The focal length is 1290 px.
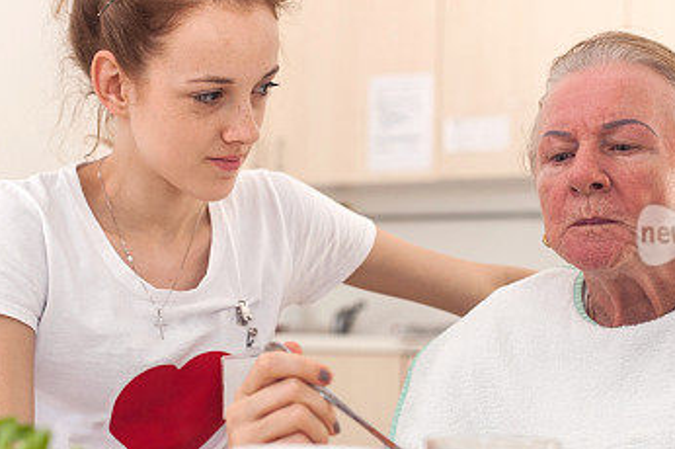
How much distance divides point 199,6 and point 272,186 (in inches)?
14.9

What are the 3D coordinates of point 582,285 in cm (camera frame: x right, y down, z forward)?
(33, 8, 174)

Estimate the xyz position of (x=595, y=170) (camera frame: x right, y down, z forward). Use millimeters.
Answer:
(313, -65, 1579)

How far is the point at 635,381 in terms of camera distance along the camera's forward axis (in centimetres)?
159

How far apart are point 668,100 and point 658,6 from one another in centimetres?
280

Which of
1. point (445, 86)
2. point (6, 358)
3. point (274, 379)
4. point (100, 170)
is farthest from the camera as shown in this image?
point (445, 86)

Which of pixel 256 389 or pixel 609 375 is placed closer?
pixel 256 389

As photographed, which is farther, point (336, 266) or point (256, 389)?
point (336, 266)

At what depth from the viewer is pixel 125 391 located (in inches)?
68.4

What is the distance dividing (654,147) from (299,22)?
3.44 metres

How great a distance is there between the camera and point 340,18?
4.86m

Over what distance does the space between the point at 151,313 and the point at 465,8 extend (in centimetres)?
307

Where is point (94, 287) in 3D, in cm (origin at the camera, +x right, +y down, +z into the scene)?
(-33, 9, 174)

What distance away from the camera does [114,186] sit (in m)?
1.85

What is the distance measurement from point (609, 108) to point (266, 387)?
25.4 inches

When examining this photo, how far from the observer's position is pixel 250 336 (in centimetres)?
189

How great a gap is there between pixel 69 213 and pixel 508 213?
10.6 feet

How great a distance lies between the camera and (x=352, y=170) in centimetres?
478

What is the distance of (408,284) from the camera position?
2.07 metres

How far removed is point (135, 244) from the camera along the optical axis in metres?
1.82

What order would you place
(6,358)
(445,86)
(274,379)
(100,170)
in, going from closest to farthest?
(274,379) < (6,358) < (100,170) < (445,86)

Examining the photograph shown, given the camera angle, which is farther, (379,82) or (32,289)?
(379,82)

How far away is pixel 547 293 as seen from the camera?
5.81ft
